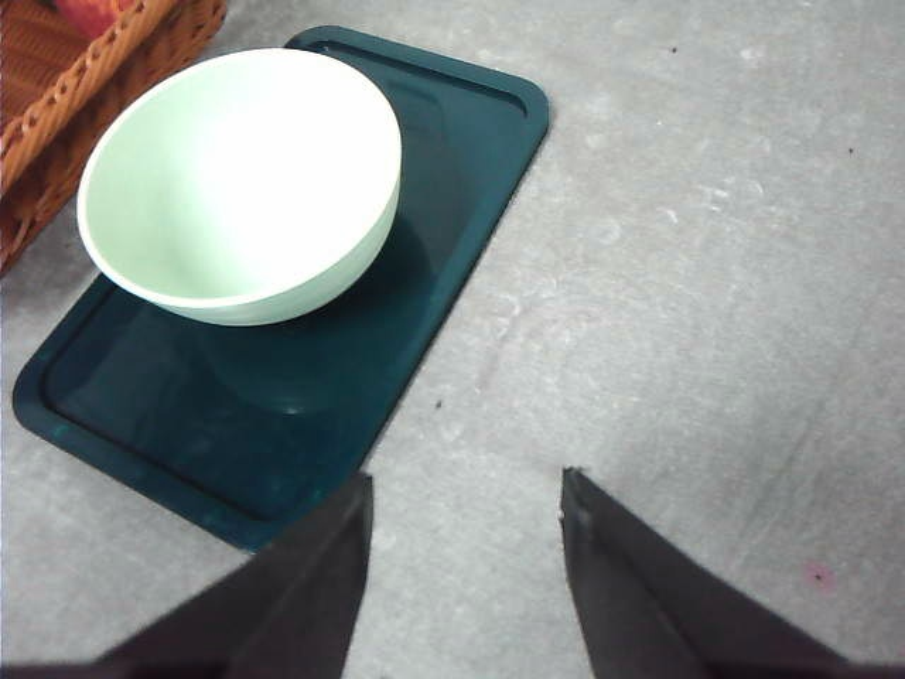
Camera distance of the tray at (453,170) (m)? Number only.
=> 0.328
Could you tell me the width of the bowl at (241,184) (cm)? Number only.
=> 13.4
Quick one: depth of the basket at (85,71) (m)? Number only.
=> 0.298
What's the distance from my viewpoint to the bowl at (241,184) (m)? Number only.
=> 0.313
